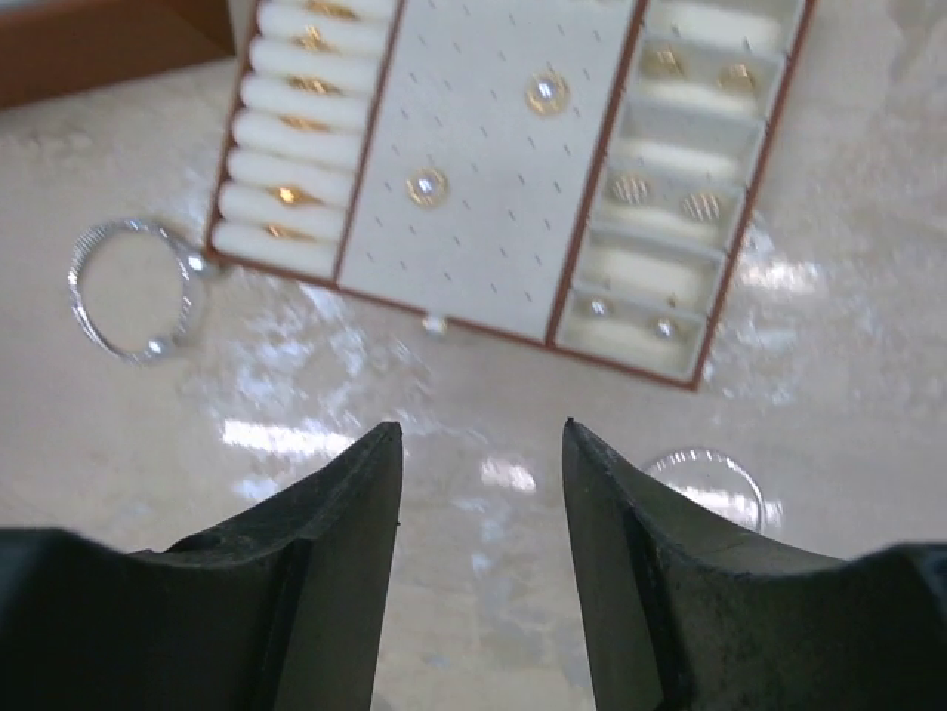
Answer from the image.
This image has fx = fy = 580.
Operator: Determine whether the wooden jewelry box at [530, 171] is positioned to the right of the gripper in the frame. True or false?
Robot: True
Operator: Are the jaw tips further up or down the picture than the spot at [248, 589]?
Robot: Up
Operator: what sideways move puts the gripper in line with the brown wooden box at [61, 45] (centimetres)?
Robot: 16.9 centimetres left
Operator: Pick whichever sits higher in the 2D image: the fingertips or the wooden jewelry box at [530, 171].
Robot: The wooden jewelry box at [530, 171]
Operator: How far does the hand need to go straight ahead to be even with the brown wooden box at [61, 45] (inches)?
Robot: Approx. 6.5 inches
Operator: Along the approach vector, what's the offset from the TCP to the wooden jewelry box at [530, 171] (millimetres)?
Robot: Approx. 121 millimetres
